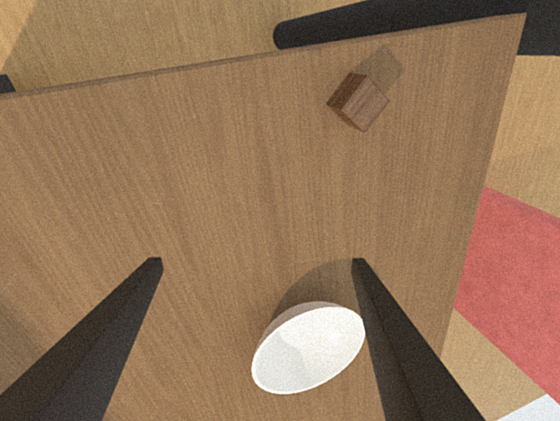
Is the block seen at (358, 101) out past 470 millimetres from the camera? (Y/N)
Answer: N
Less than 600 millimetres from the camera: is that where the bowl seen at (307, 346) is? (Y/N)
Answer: Y
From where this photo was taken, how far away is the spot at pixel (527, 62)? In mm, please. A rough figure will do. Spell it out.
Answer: One thousand three hundred seventy-four millimetres
